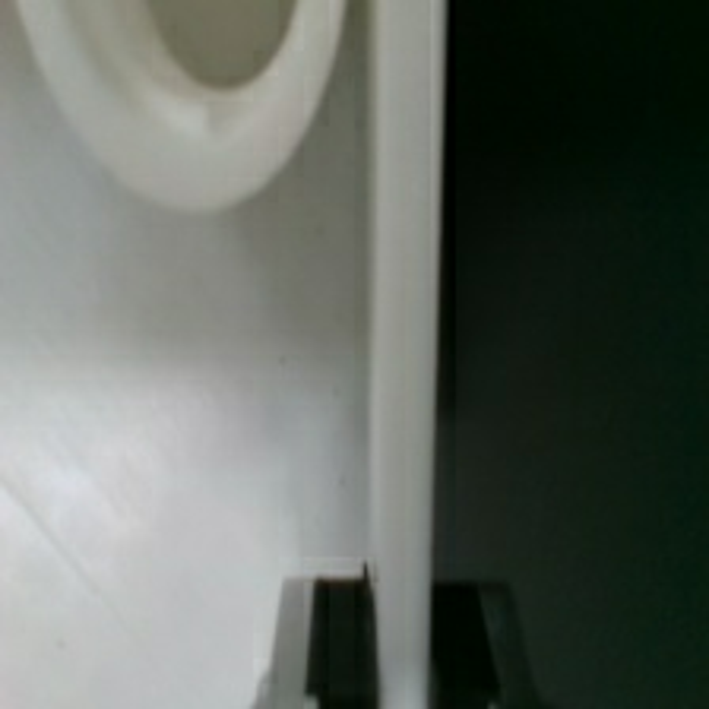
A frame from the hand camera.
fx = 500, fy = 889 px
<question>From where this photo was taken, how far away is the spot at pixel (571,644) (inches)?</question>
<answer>About 5.1 in.</answer>
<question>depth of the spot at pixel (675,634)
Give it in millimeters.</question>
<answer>About 133 mm.</answer>
